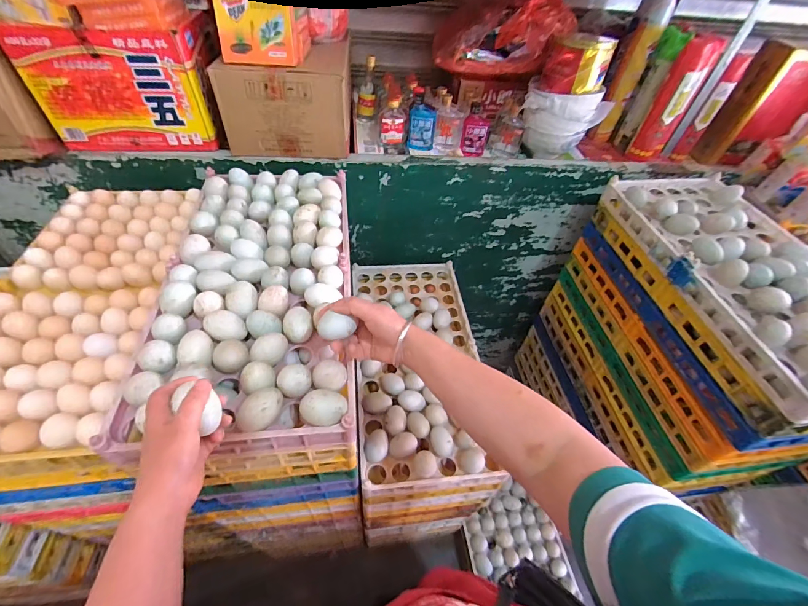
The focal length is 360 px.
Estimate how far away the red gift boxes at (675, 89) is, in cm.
90.6
